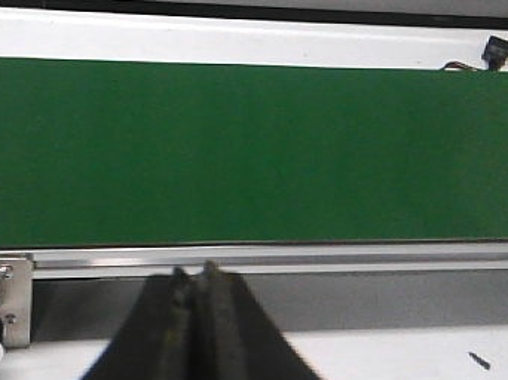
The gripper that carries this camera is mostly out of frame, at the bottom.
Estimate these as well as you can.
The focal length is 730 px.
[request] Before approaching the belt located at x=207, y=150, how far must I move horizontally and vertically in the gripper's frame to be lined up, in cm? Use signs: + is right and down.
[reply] (1.2, 6.6)
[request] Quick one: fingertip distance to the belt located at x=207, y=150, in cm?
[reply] 28.8
